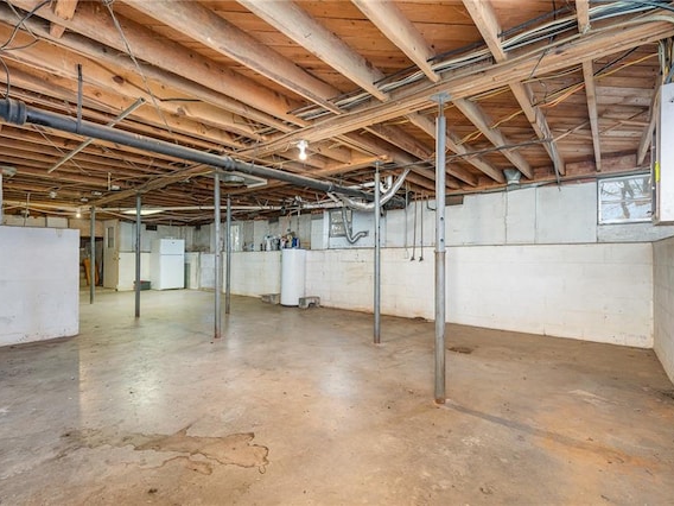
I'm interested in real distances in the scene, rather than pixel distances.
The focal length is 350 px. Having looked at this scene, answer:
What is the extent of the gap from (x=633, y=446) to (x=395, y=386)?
56.8 inches

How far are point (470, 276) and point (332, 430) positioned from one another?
158 inches

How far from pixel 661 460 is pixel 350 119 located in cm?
287

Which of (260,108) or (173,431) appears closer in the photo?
(173,431)

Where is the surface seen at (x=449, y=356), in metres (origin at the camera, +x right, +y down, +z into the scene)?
(1.17, 1.09, 3.67)

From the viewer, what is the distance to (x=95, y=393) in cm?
258

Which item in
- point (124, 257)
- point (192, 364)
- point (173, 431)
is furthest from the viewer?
point (124, 257)

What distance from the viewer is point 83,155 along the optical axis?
13.0 feet

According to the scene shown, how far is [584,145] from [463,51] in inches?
111

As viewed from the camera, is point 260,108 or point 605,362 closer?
point 260,108

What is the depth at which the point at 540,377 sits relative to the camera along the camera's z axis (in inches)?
122

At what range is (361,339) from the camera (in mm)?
4406

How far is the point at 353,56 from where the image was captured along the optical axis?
2.18 metres

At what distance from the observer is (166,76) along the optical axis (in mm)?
2311

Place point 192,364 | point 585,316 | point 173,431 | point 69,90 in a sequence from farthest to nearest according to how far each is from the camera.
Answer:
point 585,316
point 192,364
point 69,90
point 173,431

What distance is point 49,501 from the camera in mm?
1448

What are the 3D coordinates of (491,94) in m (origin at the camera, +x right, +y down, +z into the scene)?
(1.11, -1.14, 2.53)

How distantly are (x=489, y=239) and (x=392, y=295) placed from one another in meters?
1.86

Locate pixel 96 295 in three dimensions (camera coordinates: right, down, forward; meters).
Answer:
(-6.05, 1.06, 8.63)

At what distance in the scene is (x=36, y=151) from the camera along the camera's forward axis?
12.2ft

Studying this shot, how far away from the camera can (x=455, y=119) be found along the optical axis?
3.29 metres

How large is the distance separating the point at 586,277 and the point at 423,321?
7.47 ft

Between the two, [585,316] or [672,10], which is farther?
[585,316]
